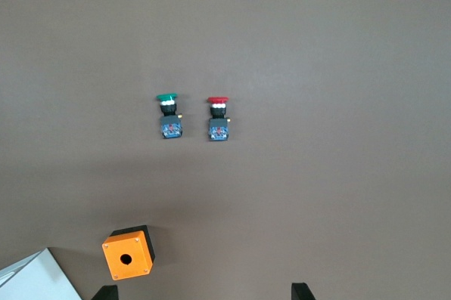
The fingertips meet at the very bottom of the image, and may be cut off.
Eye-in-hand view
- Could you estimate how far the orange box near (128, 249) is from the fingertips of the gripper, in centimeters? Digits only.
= 42.4
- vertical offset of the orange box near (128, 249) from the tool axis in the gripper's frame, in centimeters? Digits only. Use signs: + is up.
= -11.0
